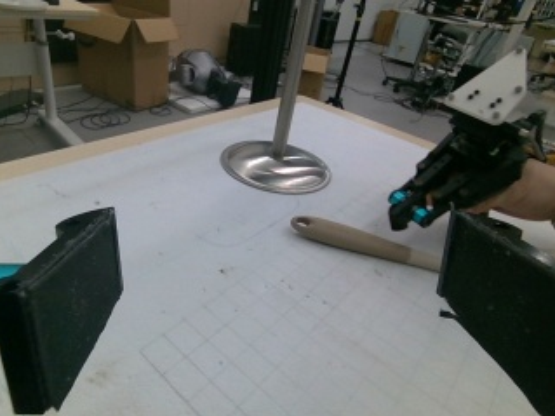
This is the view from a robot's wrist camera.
How far is point x=4, y=188 from me, looking through this camera? Report lengths in cm.
From the look of it, point x=4, y=188 is 36.1 centimeters from the camera.

Depth of point x=317, y=251 minus depth of point x=387, y=343? Report lengths in cm.
How much farther point x=317, y=251 is than point x=387, y=343 from the camera: 8.0 centimeters.

Give me the depth of point x=46, y=223. Report lengths in cm.
From the viewpoint of this photo, point x=46, y=223 is 32.9 centimeters away.

What is the Euclidean distance between point x=268, y=380 and point x=46, y=223? Report lengths in cm.
The vector from point x=268, y=380 to point x=46, y=223 has a length of 24.4 centimeters.

In this picture, how far from the camera is point x=176, y=295? Report lengths in cm.
The camera sees point x=176, y=295 at a depth of 29.2 centimeters.

From the camera, how far is point x=268, y=380? Report lengths in cm.
From where the picture was taken, point x=268, y=380 is about 24.8 centimeters away.

